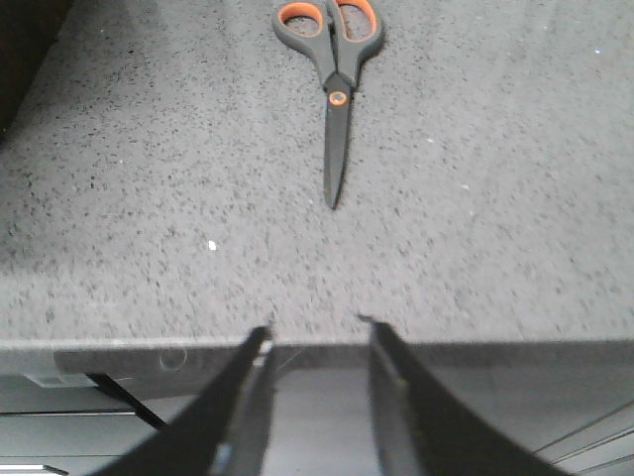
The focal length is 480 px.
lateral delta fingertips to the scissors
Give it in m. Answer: 0.015 right
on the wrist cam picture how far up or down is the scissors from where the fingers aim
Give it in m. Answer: 0.063 up
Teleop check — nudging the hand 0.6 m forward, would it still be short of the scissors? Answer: No
